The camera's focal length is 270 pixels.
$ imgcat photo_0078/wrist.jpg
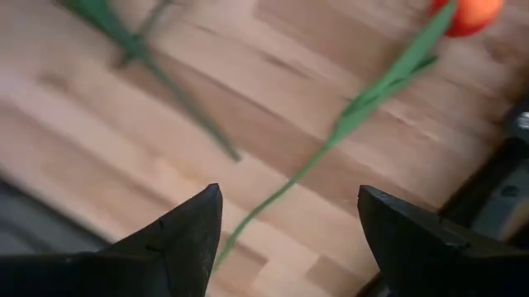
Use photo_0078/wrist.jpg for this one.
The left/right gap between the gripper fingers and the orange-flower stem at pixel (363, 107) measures 6 centimetres to the right.
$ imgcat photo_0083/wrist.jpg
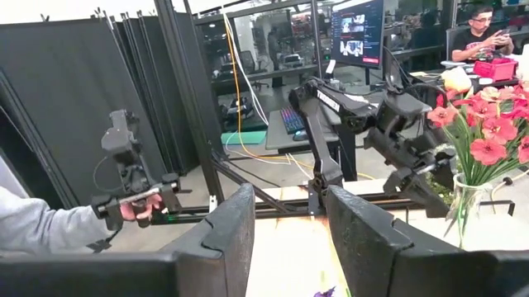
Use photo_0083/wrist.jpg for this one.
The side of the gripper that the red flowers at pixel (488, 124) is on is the right.
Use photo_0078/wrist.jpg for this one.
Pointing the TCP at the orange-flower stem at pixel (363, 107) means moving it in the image up.
